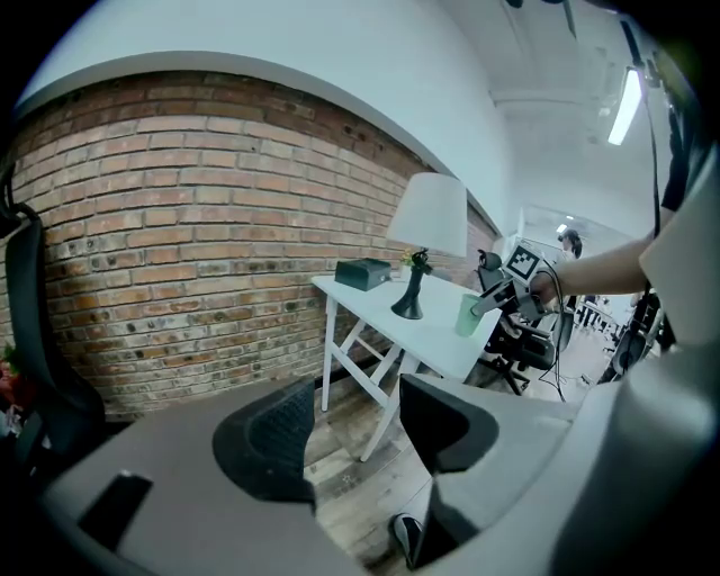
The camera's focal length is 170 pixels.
- Tell me the distance from the camera to the surface at (x=464, y=194).
- Roughly 33.0 centimeters
- As seen in the photo, which lies farther from the camera: the surface at (x=284, y=296) or the surface at (x=446, y=190)?
- The surface at (x=284, y=296)
- Tell me how far it is between the surface at (x=331, y=312) and the surface at (x=394, y=441).
- Roughly 80.2 centimeters
- Guess how far the surface at (x=331, y=312) is from the lens.
- Roughly 63.2 centimeters
- Camera distance of the surface at (x=352, y=325)?
- Roughly 99.4 centimeters
- Camera-to-surface at (x=394, y=441) range?
- Roughly 73.6 centimeters
- Guess how far the surface at (x=457, y=270) is from the lens.
- Roughly 176.3 centimeters
